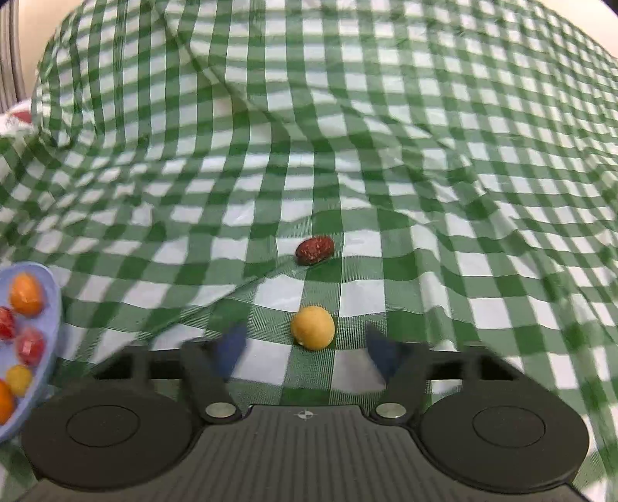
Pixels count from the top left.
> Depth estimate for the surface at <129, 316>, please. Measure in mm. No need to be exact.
182
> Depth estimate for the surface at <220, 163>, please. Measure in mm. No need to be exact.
368
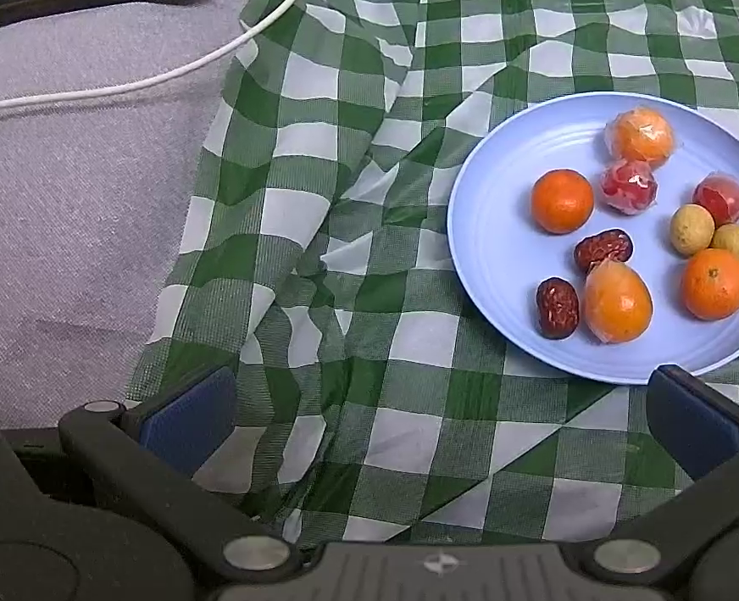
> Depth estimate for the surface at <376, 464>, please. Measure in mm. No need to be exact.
302
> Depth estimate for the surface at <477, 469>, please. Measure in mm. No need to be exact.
291
